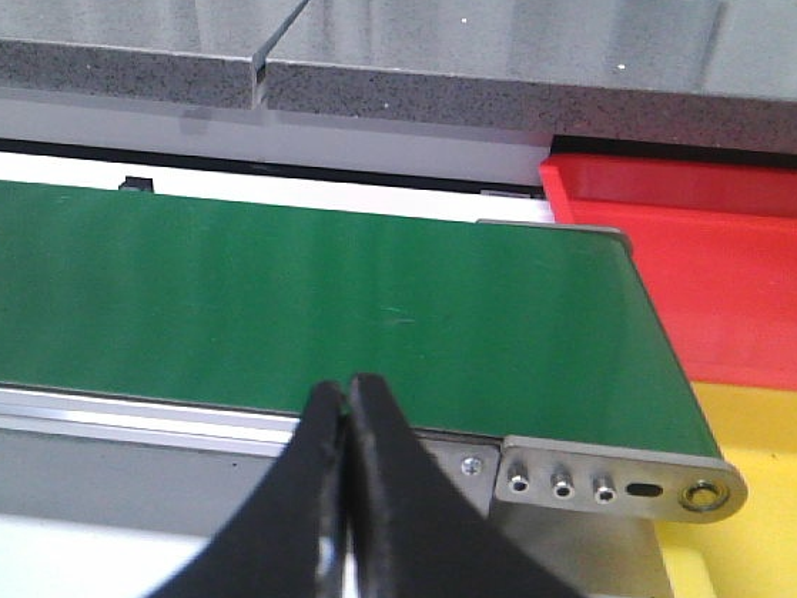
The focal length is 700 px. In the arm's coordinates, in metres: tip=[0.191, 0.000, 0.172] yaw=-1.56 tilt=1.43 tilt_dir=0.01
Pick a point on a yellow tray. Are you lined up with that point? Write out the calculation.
Yellow tray: at (743, 557)
Spot straight below the gripper: below the image
Offset right in the image ≈ 0.158 m
Offset up in the image ≈ 0.099 m
Image right, in the arm's axes = (cos(yaw), sin(yaw)) = (cos(-1.56), sin(-1.56)) = (0.011, -1.000)
Image up, in the arm's axes = (-sin(yaw), cos(yaw)) = (1.000, 0.011)
Move = offset right · image right + offset up · image up = 0.158 · (0.011, -1.000) + 0.099 · (1.000, 0.011) = (0.101, -0.157) m
New position = tip + move = (0.191, 0.000) + (0.101, -0.157) = (0.292, -0.157) m
Length of the move = √(0.101² + (-0.157)²) = 0.187 m
Lined up (within 0.02 m)? 0.187 ≥ 0.02, so no
